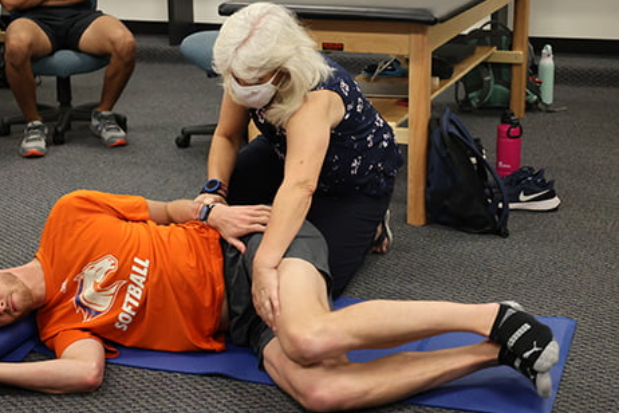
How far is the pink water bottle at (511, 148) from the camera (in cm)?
326.0
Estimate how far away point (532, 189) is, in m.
3.051
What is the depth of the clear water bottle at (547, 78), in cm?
425.8
